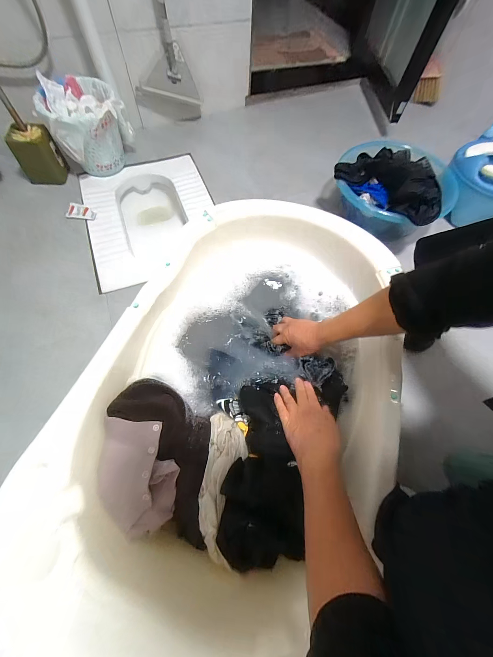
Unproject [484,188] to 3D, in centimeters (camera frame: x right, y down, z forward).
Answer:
(71.5, -42.1, 76.6)

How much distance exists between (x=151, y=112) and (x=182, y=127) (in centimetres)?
13.5

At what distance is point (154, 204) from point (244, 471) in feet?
3.65

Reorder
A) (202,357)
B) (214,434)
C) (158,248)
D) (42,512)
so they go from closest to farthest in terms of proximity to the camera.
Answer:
1. (42,512)
2. (214,434)
3. (202,357)
4. (158,248)

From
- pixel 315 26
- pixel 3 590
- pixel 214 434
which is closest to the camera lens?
pixel 3 590

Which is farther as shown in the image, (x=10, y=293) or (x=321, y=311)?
(x=10, y=293)

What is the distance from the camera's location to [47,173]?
90.5cm

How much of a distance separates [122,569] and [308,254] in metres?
0.65

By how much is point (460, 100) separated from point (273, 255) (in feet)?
4.67

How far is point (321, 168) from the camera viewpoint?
1464 mm

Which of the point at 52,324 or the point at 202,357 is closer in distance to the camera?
the point at 202,357

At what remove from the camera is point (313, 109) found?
1.26 meters

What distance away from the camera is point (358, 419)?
466mm

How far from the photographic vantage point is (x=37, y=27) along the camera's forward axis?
775 mm

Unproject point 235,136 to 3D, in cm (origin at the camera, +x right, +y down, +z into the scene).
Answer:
(-5.5, -93.6, 123.9)

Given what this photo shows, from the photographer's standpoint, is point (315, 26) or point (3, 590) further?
point (315, 26)

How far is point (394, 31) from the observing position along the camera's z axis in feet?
3.50

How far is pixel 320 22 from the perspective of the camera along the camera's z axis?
59.01 inches

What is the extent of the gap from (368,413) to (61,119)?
1140 mm

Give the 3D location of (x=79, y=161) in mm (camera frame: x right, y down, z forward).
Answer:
(-589, -592, 900)

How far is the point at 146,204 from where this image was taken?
1.09 meters

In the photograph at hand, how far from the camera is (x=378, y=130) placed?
1.34m

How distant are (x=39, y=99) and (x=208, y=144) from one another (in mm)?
655
